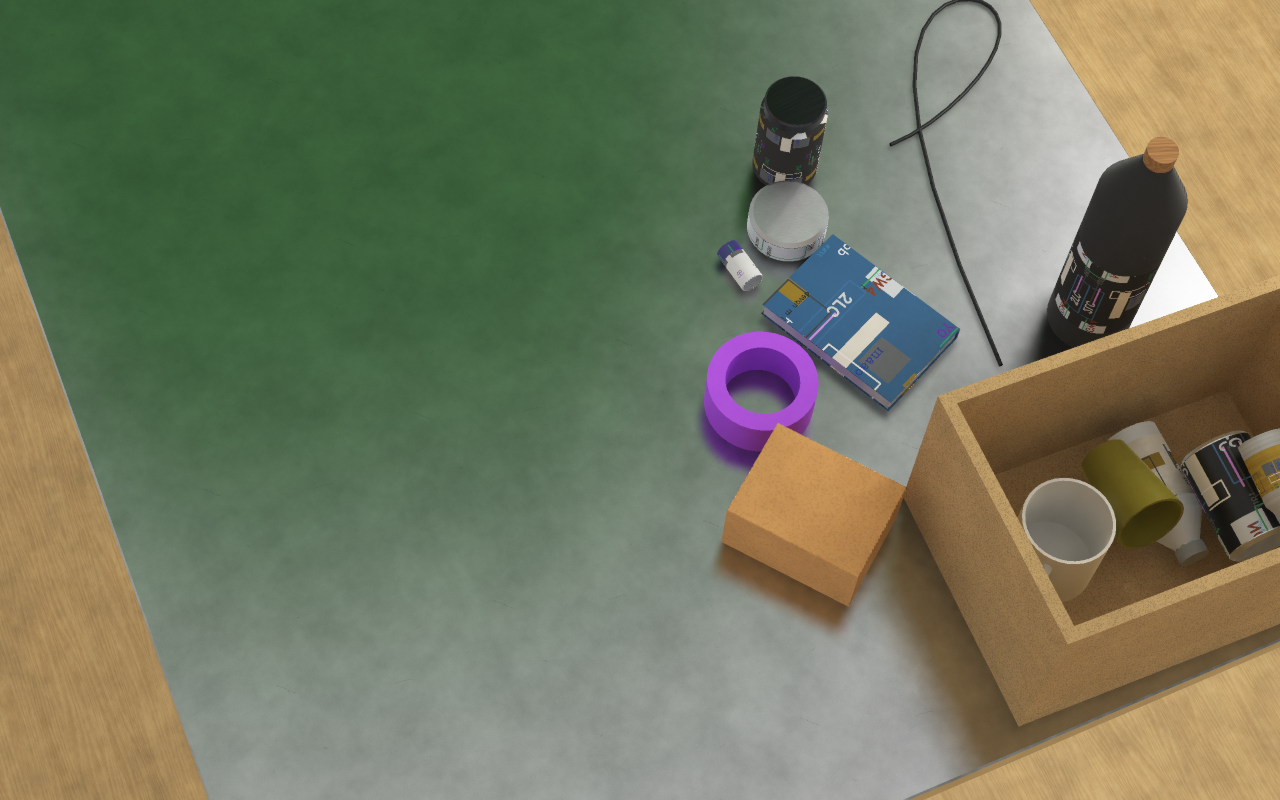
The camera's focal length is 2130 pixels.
depth to the can at x=787, y=220 ... 2.26 metres
the surface at x=1204, y=265/the surface at x=625, y=715 closer to camera ... the surface at x=625, y=715
camera-to-surface at x=1244, y=668 distance ... 3.07 metres
straight-line distance the can at x=787, y=220 to the jar at x=790, y=131 ... 0.10 metres
estimated 3D distance, the surface at x=1078, y=511 to the surface at x=1244, y=668 ... 1.10 metres
the jar at x=790, y=131 camera range ... 2.21 metres
